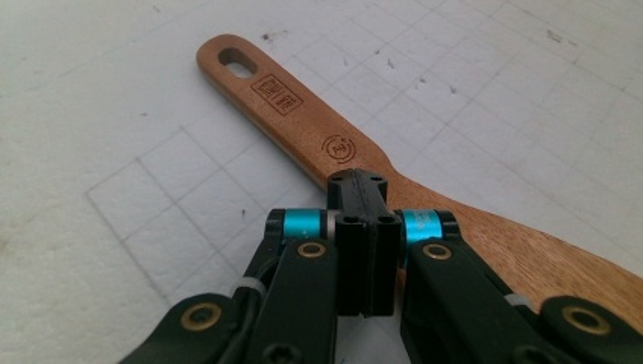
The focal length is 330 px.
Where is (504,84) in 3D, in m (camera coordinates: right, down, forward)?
(0.084, -0.045, 0.150)

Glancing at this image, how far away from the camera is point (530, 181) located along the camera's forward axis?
126 millimetres

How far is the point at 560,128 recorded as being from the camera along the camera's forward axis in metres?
0.140

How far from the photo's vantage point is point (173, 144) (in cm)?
12.3

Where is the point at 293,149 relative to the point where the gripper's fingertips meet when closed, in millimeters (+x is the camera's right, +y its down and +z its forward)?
(-19, -19, 2)

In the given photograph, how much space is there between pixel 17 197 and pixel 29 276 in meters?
0.030

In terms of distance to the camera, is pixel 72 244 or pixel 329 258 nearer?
pixel 329 258

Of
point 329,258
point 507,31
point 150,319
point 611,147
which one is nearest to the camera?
point 329,258

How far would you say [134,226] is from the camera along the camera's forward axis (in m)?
0.107

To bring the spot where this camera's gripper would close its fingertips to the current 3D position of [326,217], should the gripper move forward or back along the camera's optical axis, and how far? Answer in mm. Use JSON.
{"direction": "back", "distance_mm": 37}

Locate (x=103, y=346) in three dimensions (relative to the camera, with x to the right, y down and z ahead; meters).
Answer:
(-0.061, 0.046, 0.091)

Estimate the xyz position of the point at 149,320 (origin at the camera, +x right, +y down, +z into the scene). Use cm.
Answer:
(-5.0, 4.0, 9.5)

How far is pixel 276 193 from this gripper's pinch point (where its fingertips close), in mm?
26

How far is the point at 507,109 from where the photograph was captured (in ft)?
0.468

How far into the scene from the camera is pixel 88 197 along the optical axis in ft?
0.365

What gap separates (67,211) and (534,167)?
0.560 ft

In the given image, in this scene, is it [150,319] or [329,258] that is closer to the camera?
[329,258]

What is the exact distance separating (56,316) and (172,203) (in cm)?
4.4

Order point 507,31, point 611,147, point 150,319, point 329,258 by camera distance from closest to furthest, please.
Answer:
point 329,258
point 150,319
point 611,147
point 507,31

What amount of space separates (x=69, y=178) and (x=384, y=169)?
0.109 meters

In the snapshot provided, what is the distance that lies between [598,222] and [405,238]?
0.094 metres

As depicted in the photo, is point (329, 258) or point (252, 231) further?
point (252, 231)

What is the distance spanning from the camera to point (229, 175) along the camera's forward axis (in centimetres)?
11.9

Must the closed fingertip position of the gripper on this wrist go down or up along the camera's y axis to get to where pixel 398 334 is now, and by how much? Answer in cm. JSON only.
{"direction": "down", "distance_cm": 3.8}

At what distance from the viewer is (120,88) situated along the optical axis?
13.5cm

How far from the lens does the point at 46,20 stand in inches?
5.92

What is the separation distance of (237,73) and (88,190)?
0.232 feet
